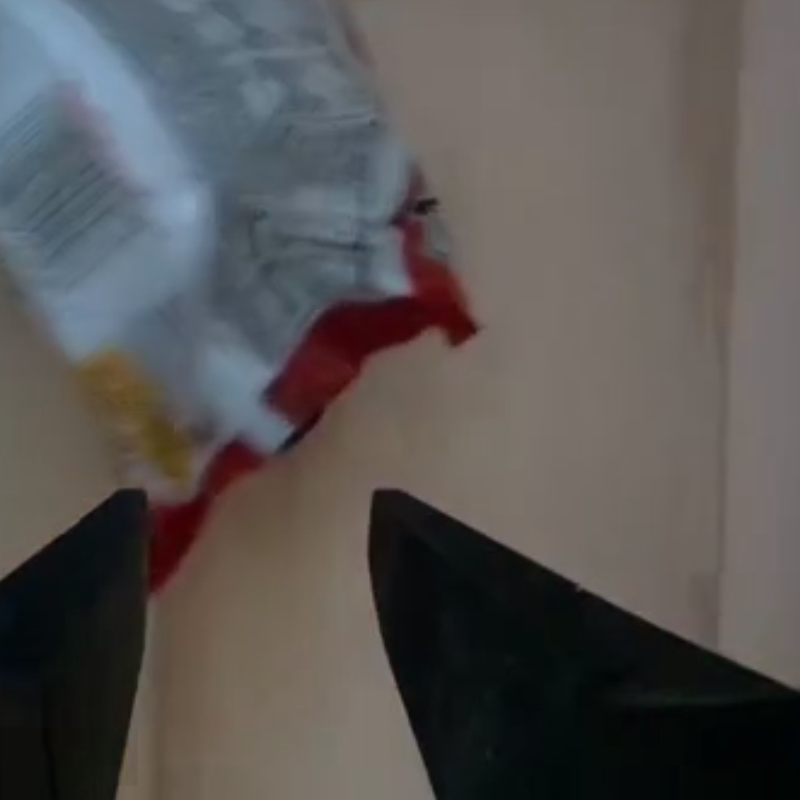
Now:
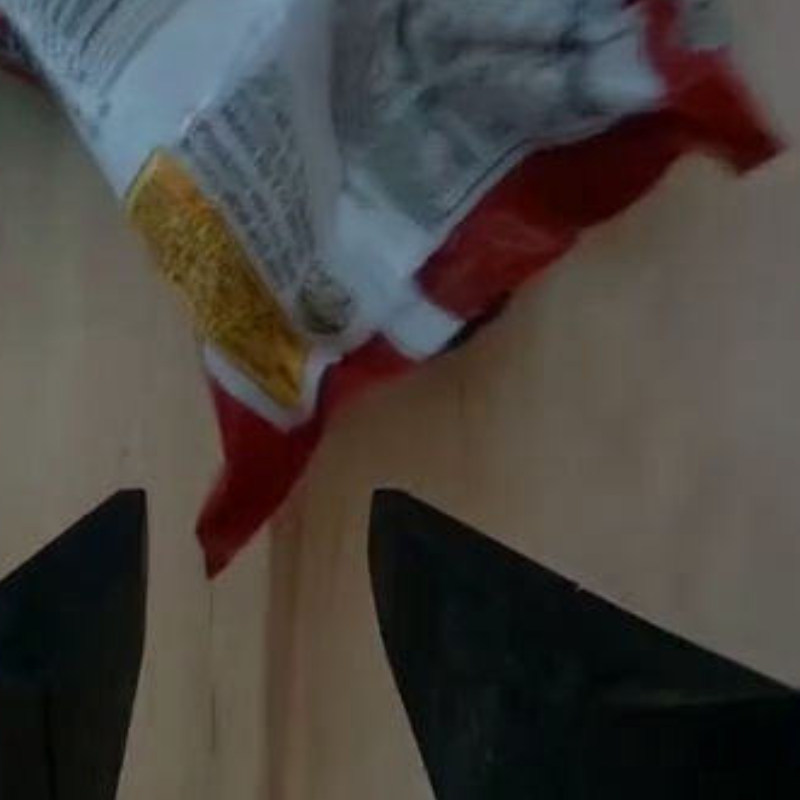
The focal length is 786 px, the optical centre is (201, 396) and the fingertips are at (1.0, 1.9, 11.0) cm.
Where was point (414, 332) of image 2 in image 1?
[262, 434]
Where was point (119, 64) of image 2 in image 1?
[79, 275]
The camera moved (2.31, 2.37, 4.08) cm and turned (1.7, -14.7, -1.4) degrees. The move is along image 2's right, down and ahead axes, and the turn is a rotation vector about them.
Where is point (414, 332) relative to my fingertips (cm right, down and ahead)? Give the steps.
Same point in image 1: (262, 434)
Lens distortion: small
Corrected for the turn = (262, 434) rotated by (-1.7, 14.7, 1.4) degrees = (473, 464)
Disparity in y = 464 − 332 = 132 px
Pixels from centre = 464 − 396 = 68 px
Depth = (focal length × move down − pixels from centre × move ahead) / disparity = (786 × 2.37 − 68 × 4.08) / 132 = (1862.82 − 277.44) / 132 = 1585.38 / 132 = 12.0 cm
Right of the camera = (x − centre x) × depth / focal length = (414 − 201) × 12.0 / 786 = 3.3 cm
Down from the camera = (y − centre y) × depth / focal length = (332 − 396) × 12.0 / 786 = -1.0 cm
From the fingertips = (right, down, depth) − fingertips = (3.3, -1.0, 12.0) − (1.0, 1.9, 11.0) = (2.3, -2.9, 1.0) cm
Between the fingers? no
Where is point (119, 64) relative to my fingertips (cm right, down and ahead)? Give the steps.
Same point in image 1: (79, 275)
Lens distortion: small
Corrected for the turn = (79, 275) rotated by (-1.7, 14.7, 1.4) degrees = (285, 299)
Disparity in y = 299 − 64 = 235 px
Pixels from centre = 299 − 396 = -97 px
Depth = (focal length × move down − pixels from centre × move ahead) / disparity = (786 × 2.37 − (-97) × 4.08) / 235 = (1862.82 − (-395.76)) / 235 = 2258.58 / 235 = 9.6 cm
Right of the camera = (x − centre x) × depth / focal length = (119 − 201) × 9.6 / 786 = -1.0 cm
Down from the camera = (y − centre y) × depth / focal length = (64 − 396) × 9.6 / 786 = -4.1 cm
From the fingertips = (right, down, depth) − fingertips = (-1.0, -4.1, 9.6) − (1.0, 1.9, 11.0) = (-2.0, -6.0, -1.4) cm
Between the fingers? no
